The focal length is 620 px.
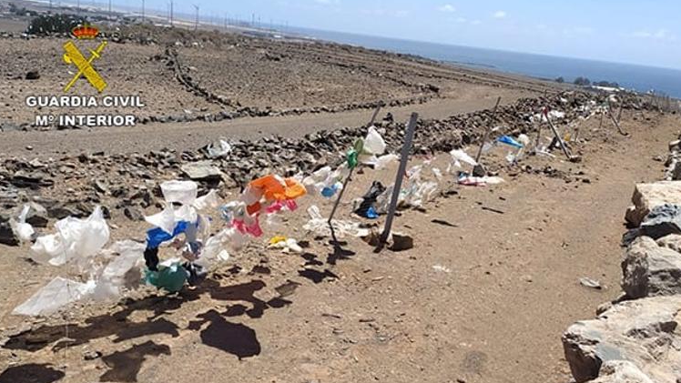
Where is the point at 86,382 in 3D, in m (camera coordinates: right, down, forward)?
(-1.67, 1.25, 4.07)

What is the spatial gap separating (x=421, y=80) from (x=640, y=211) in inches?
1049

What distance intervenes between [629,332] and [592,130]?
61.5 ft

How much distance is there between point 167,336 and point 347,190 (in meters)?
5.64

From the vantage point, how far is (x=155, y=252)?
511 cm

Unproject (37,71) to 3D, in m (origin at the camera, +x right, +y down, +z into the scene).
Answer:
(-9.98, -3.96, 20.48)

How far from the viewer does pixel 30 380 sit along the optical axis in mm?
4045

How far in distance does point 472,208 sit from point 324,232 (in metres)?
3.05

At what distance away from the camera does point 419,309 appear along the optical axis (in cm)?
575

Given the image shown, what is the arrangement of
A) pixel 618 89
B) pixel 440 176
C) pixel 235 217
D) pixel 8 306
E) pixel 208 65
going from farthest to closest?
pixel 618 89 → pixel 208 65 → pixel 440 176 → pixel 235 217 → pixel 8 306

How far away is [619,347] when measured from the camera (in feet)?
13.1

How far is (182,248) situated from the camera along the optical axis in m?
5.50

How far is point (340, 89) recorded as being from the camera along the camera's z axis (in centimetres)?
2614

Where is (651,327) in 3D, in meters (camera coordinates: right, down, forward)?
(2.18, 0.96, 4.28)

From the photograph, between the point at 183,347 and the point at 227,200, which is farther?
the point at 227,200

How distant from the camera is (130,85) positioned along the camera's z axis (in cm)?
2021

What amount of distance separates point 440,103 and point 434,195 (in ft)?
53.9

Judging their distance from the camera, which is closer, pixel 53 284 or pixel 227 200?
pixel 53 284

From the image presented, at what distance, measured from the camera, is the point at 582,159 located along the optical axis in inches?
603

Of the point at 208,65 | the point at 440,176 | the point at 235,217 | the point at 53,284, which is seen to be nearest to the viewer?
the point at 53,284

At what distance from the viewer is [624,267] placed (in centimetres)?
605

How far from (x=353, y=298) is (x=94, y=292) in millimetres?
2352
